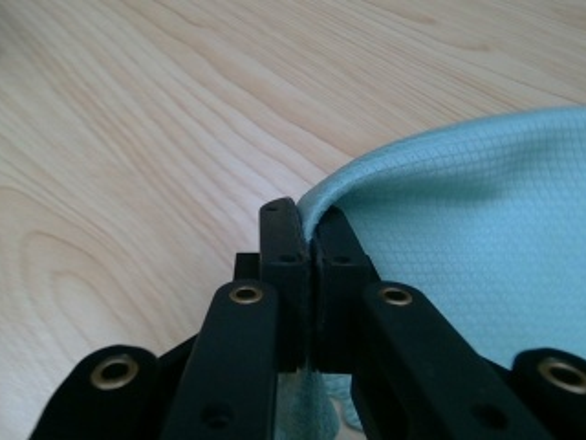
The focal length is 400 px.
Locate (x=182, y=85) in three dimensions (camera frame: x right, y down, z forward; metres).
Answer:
(-0.053, -0.065, 0.188)

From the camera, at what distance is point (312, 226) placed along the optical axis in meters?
0.098

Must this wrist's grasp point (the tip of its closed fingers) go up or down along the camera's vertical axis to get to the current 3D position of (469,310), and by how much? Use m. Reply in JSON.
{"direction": "down", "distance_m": 0.020}

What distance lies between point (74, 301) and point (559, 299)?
15.2 cm

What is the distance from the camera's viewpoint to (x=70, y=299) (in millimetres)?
129

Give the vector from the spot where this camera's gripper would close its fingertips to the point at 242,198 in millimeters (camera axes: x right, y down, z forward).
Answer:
(-21, -15, 42)

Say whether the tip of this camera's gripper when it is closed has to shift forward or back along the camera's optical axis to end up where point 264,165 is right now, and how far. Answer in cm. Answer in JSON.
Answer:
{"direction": "forward", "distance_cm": 5.1}

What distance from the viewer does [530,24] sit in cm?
22.9

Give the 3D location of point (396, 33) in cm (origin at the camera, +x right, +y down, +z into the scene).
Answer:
(5.5, -10.0, 21.7)

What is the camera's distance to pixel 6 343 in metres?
0.120

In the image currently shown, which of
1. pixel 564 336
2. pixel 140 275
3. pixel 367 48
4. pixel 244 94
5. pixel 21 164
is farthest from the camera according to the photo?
pixel 367 48

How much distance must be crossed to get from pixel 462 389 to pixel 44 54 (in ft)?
0.764

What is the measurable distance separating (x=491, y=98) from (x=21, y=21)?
0.821ft

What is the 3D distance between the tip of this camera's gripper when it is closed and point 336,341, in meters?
0.038

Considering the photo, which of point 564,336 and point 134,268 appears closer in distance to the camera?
point 564,336

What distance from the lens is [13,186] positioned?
5.97 inches

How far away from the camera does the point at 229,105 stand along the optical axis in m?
0.182

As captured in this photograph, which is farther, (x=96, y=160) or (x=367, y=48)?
(x=367, y=48)

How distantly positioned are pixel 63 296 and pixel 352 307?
10.3 centimetres

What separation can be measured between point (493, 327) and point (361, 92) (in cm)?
12.0

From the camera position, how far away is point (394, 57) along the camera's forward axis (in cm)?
20.7

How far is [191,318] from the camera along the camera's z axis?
5.04 inches

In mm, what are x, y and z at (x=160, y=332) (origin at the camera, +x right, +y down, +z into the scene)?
(-43, 36, 125)

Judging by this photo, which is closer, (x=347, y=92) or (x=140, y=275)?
(x=140, y=275)

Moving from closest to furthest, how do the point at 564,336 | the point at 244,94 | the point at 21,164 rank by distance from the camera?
the point at 564,336 → the point at 21,164 → the point at 244,94

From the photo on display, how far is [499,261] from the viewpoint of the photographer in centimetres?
12.9

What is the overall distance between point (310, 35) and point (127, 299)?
0.538 ft
